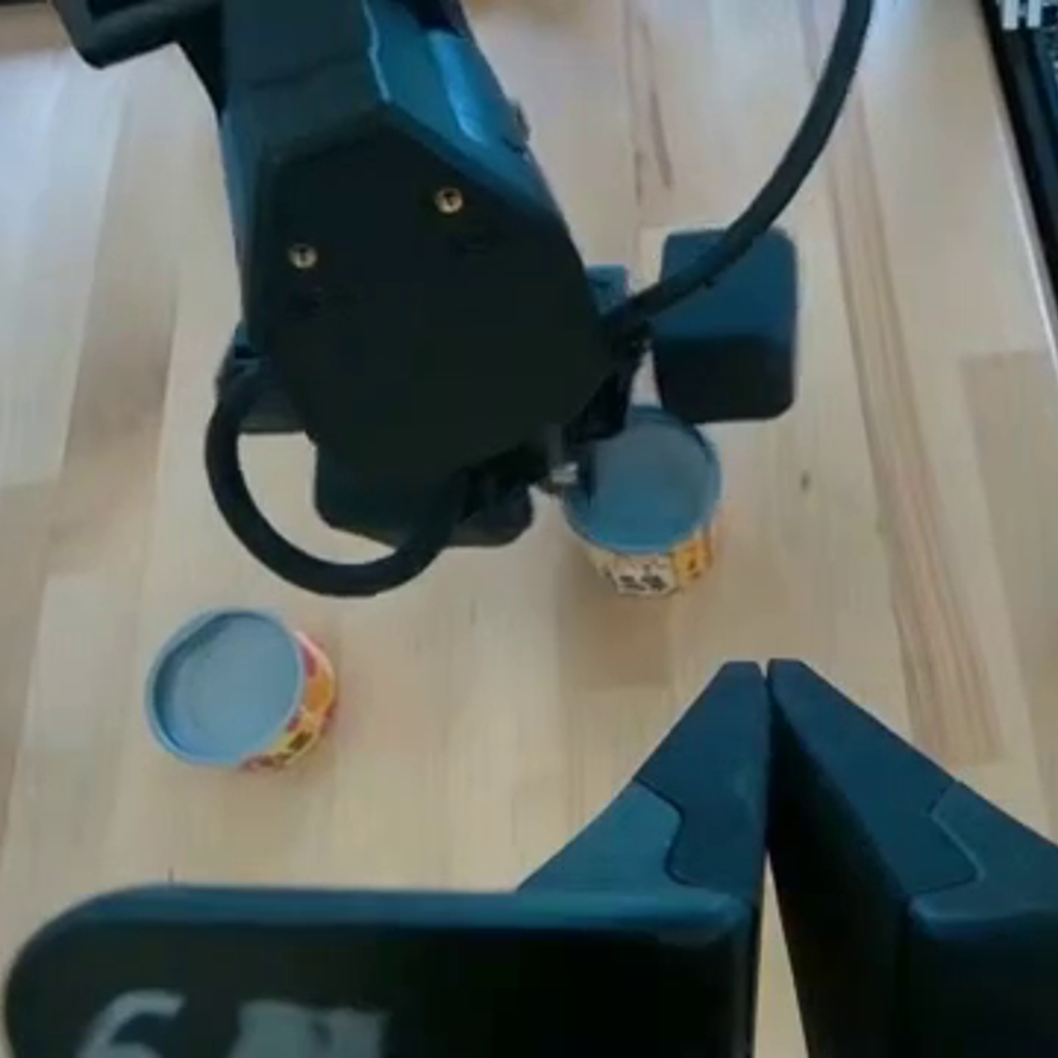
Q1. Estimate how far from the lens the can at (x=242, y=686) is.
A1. 37.7 centimetres

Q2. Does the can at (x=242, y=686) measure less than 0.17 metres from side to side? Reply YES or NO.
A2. YES

